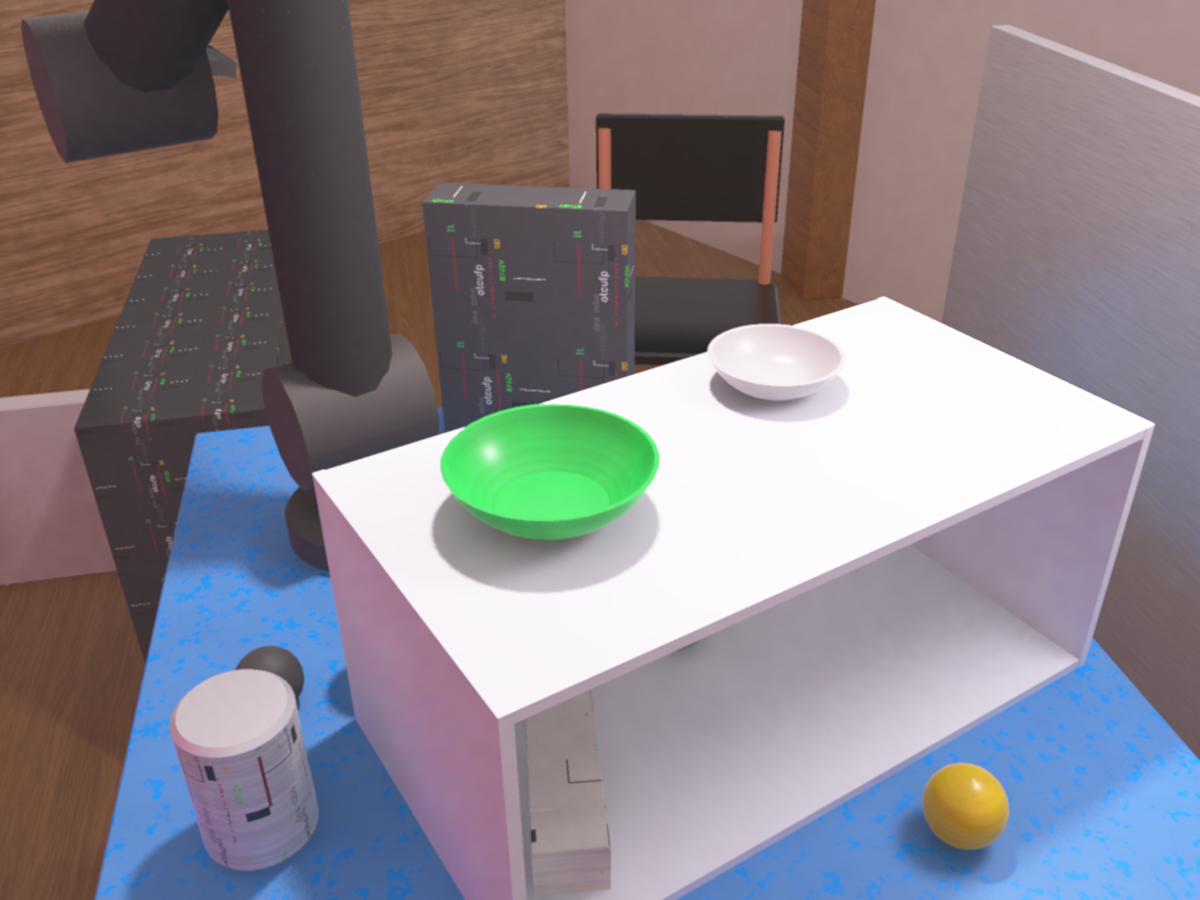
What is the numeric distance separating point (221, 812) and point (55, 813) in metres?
1.456

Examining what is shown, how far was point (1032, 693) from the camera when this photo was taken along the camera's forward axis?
830 millimetres

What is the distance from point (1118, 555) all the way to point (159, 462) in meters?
1.228

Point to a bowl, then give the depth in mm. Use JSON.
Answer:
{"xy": [776, 360], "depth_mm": 818}

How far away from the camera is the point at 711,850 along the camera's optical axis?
0.703 meters

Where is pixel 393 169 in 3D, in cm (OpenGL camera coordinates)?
(-76.0, 103.3, -405.9)

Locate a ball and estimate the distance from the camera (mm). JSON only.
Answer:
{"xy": [965, 806], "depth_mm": 684}

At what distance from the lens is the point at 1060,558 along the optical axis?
0.835 meters

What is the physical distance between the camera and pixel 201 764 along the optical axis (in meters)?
0.650

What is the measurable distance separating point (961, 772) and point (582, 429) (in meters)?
0.324

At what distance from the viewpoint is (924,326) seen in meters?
0.877

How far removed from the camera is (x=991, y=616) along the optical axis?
0.893 m

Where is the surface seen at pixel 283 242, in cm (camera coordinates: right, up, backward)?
(-24.0, 15.8, -83.7)

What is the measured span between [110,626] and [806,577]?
2055 mm

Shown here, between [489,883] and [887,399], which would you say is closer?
[489,883]

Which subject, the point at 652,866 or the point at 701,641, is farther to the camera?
the point at 701,641

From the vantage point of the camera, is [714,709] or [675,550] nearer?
[675,550]

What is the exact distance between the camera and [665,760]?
0.767 m

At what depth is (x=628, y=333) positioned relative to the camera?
1.060 metres
